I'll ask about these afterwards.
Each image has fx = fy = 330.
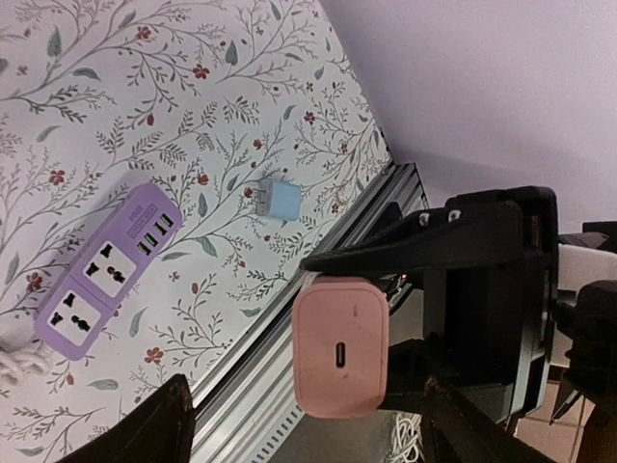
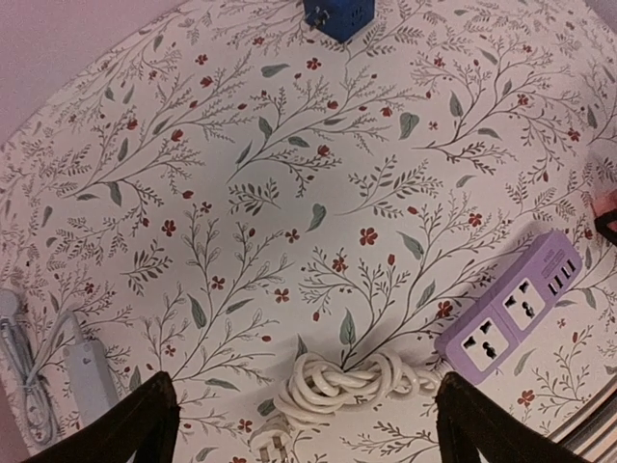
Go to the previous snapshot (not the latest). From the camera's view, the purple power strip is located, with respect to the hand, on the left.
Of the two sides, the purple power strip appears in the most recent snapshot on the right.
